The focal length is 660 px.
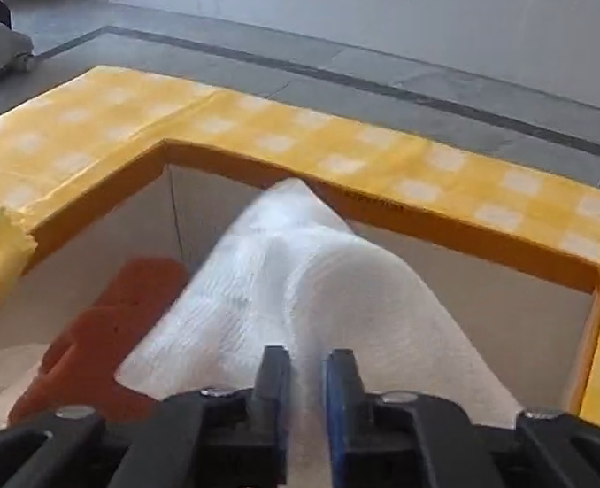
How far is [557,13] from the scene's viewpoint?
138.3 cm

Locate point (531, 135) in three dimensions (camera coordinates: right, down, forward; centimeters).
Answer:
(49.5, -23.0, 135.3)

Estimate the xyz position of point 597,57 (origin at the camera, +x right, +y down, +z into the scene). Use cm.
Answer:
(68.8, -42.5, 138.5)

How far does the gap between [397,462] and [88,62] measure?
5.862 ft

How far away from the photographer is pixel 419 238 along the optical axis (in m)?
0.25

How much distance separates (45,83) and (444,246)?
61.99 inches

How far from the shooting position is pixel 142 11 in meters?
2.03

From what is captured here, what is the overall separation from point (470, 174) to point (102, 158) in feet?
0.93

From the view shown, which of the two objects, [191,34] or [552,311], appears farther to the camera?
[191,34]

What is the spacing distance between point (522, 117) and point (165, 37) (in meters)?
1.03

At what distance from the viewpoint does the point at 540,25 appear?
142.1cm

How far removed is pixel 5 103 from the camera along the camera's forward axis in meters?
1.50

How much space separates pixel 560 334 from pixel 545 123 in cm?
128.6

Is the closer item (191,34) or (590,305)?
(590,305)

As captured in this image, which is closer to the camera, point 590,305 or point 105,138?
point 590,305

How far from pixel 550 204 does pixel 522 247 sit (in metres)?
0.24

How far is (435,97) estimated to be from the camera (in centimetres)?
149.4

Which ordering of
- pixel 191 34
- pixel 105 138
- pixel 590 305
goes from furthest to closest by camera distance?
pixel 191 34, pixel 105 138, pixel 590 305

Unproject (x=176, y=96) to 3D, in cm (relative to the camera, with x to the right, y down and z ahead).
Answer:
(-11.3, -13.4, 59.0)

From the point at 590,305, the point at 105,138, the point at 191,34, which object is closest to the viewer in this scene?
the point at 590,305

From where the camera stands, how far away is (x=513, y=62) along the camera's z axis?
4.952 ft

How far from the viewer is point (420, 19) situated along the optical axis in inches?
62.35

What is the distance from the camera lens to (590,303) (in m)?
0.22
